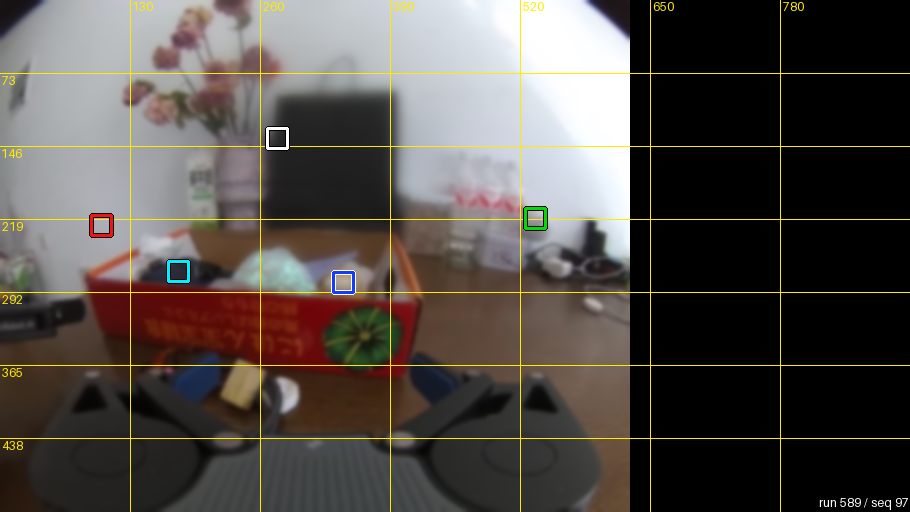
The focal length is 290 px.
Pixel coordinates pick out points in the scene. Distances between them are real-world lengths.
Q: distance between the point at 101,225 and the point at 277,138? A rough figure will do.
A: 0.81 metres
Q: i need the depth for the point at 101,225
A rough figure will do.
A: 0.88 metres
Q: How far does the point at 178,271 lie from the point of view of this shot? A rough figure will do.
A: 0.30 metres
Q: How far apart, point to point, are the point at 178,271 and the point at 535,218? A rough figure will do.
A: 0.70 metres
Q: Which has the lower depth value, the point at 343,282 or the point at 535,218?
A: the point at 343,282
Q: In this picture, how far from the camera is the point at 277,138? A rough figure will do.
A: 0.55 metres
